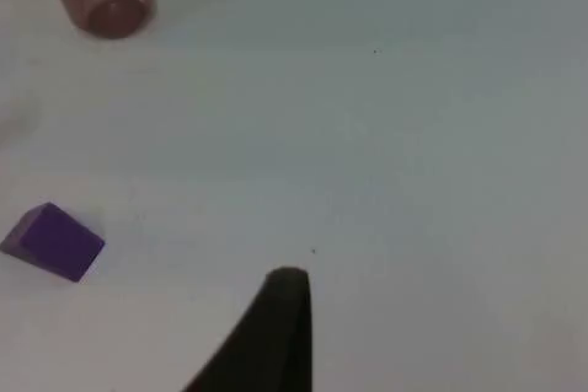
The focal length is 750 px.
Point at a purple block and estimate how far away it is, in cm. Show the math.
Position in the image: (47, 239)
Edges: (19, 221), (86, 269)
Span in the image = √((86 − 19)² + (269 − 221)²) = 82 px
Physical span ≈ 4.7 cm
Depth = focal length × physical span ÷ span in the image = 750 × 4.7 ÷ 82 = 43.0 cm
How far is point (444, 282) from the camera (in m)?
0.428
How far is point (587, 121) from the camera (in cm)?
50.1
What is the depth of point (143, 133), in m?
0.507
